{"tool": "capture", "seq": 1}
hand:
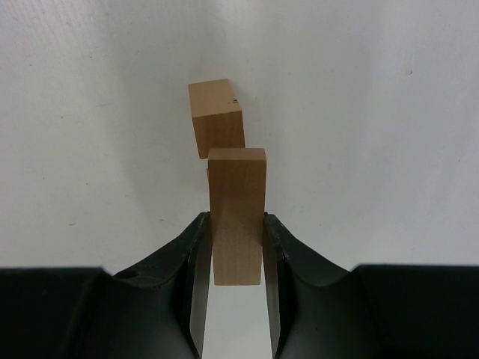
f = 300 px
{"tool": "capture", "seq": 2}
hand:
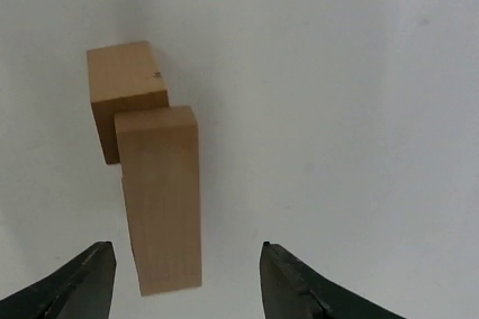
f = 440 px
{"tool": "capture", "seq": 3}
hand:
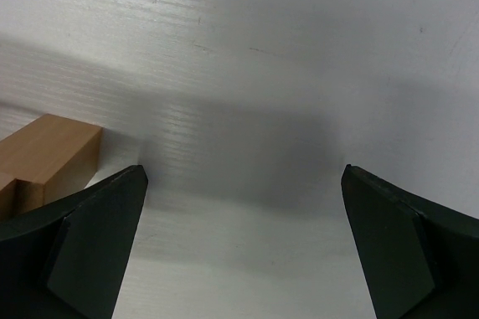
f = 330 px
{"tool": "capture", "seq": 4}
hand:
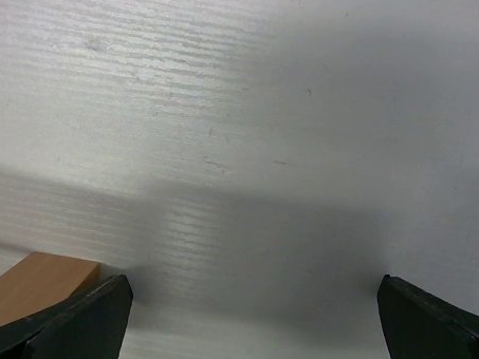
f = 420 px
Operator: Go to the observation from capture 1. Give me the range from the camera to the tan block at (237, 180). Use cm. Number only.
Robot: 12.6
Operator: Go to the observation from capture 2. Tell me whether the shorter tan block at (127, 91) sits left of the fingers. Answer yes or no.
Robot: yes
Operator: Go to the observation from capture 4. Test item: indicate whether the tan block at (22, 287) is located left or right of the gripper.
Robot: left
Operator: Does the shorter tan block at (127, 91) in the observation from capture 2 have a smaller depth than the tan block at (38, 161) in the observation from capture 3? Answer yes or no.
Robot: no
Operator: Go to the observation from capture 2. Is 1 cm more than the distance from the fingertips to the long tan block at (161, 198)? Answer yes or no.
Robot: no
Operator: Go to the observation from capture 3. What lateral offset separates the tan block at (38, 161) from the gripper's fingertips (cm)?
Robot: 6.7 to the left
